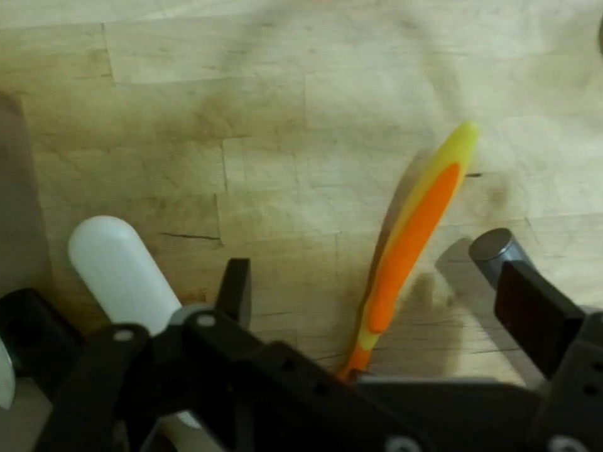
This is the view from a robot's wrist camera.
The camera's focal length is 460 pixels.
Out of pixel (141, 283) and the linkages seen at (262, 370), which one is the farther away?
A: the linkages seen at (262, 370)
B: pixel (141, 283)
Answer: B
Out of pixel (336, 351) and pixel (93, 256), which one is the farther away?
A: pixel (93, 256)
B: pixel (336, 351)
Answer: B
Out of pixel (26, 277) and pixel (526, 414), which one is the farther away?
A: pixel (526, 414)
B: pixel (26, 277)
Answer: B
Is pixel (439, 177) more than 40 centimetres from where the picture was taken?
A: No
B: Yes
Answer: A
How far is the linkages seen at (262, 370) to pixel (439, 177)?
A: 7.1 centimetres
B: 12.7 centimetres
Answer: B
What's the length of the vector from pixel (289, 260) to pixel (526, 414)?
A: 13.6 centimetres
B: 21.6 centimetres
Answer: A
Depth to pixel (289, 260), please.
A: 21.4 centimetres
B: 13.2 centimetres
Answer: A
